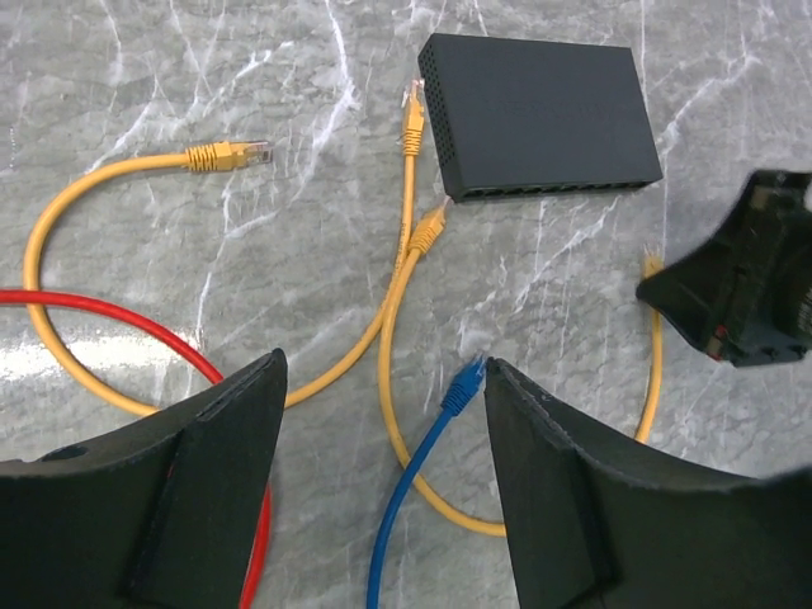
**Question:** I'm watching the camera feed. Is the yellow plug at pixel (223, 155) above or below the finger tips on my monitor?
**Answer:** above

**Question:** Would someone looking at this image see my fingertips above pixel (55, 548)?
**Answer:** yes

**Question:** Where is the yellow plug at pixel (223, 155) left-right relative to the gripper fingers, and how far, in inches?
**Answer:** 3.5 inches left

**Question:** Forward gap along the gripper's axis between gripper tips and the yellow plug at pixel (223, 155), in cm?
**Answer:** 13.9 centimetres

